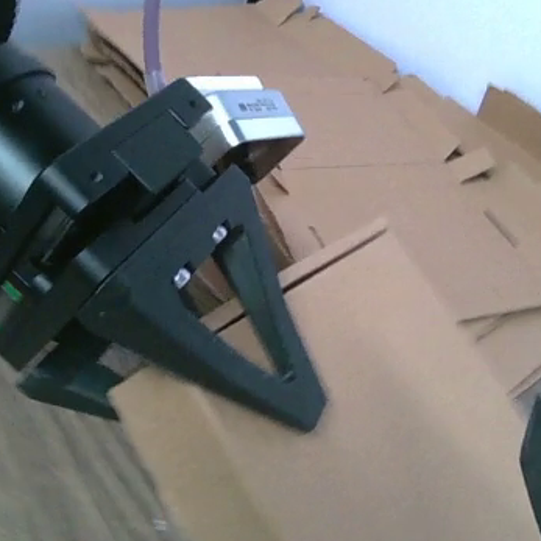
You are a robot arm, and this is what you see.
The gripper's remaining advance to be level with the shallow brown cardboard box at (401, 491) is 6.0 centimeters.
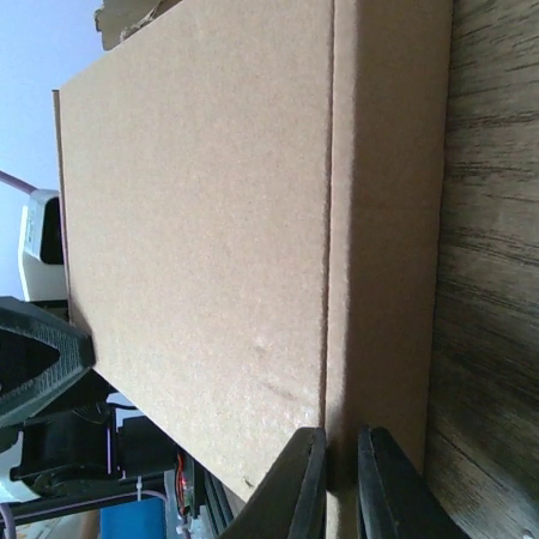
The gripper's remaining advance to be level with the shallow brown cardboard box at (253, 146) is 3.8 centimeters.
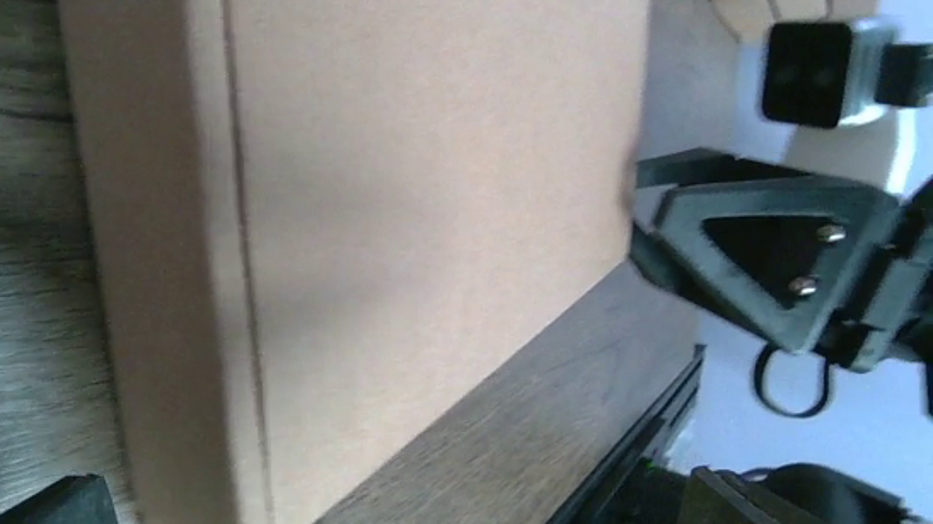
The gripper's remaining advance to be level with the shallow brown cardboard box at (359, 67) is 3.7 centimeters.
